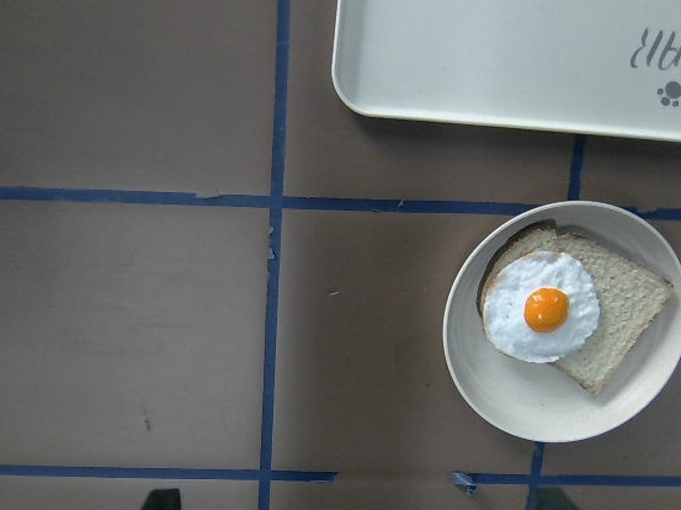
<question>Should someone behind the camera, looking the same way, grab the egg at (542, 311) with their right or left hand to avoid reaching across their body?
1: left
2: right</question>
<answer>2</answer>
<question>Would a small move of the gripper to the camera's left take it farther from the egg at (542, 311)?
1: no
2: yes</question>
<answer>2</answer>
